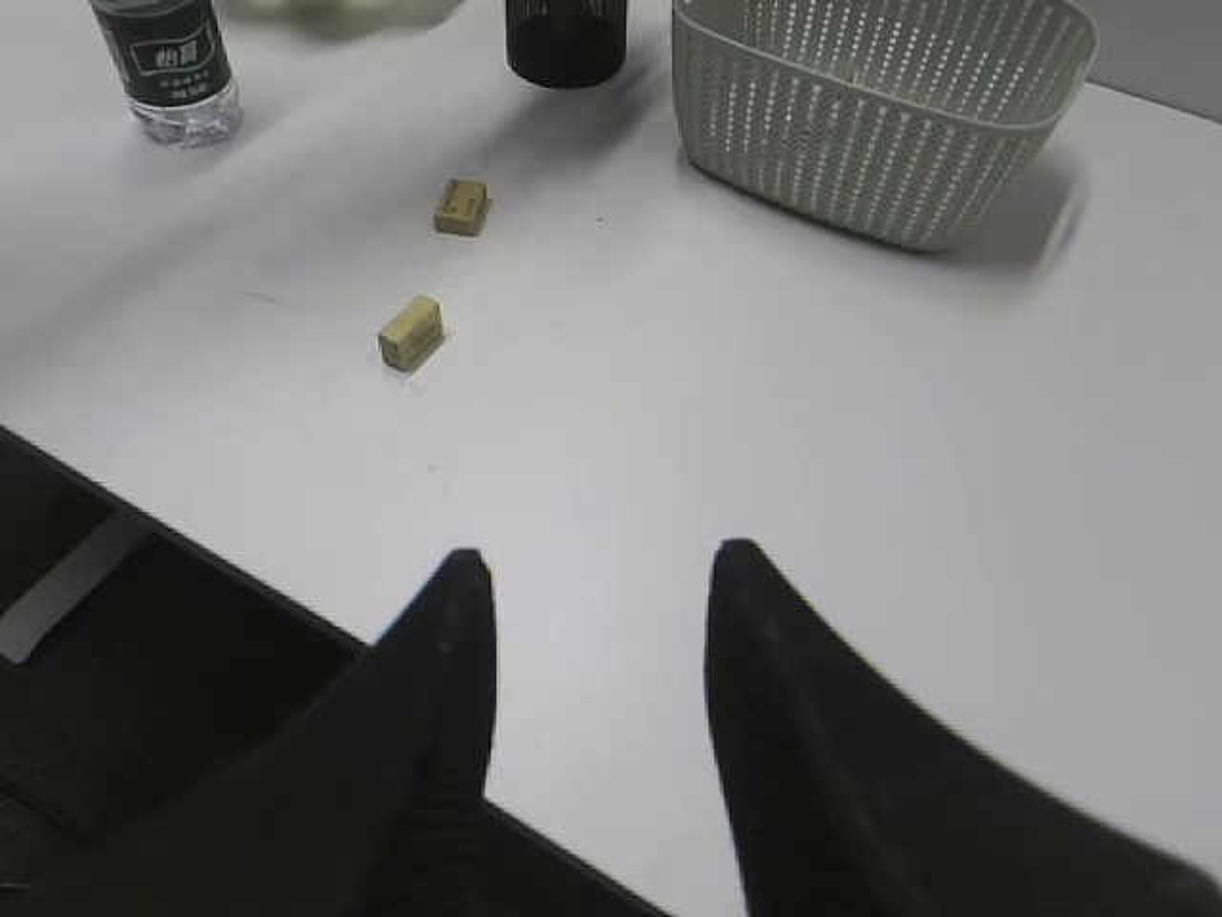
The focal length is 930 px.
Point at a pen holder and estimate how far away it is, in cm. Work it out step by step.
Pixel: (568, 42)
Edge pixels: (506, 44), (625, 44)
Span in the image = 625 - 506 = 119 px
Physical span ≈ 7.4 cm
Distance = focal length · physical span / span in the image = 930 · 7.4 / 119 = 57.8 cm
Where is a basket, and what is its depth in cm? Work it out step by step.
Pixel: (879, 115)
Edge pixels: (678, 127), (1056, 127)
Span in the image = 1056 - 678 = 378 px
Physical span ≈ 19.3 cm
Distance = focal length · physical span / span in the image = 930 · 19.3 / 378 = 47.5 cm
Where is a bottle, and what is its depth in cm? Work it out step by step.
Pixel: (168, 65)
Edge pixels: (121, 80), (225, 49)
Span in the image = √((225 - 121)² + (80 - 49)²) = 109 px
Physical span ≈ 5.8 cm
Distance = focal length · physical span / span in the image = 930 · 5.8 / 109 = 49.5 cm
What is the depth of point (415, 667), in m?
0.088
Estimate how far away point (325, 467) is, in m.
0.409
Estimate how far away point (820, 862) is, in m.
0.073
